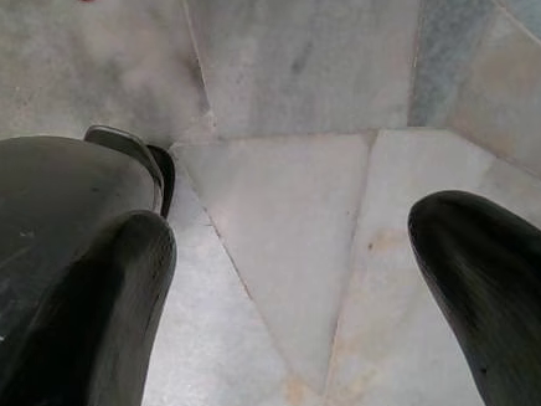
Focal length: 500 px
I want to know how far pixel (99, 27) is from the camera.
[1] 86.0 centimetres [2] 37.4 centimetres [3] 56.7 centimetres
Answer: [3] 56.7 centimetres
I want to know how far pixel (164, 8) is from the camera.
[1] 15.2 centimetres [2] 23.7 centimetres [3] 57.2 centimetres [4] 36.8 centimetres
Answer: [3] 57.2 centimetres
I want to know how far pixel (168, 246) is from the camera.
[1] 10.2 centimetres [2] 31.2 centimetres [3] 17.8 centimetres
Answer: [1] 10.2 centimetres
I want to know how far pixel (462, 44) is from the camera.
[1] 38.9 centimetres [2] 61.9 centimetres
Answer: [2] 61.9 centimetres
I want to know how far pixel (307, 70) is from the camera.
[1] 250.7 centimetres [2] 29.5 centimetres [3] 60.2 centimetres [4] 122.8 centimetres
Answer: [3] 60.2 centimetres
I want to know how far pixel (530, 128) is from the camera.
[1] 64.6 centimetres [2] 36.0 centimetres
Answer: [1] 64.6 centimetres
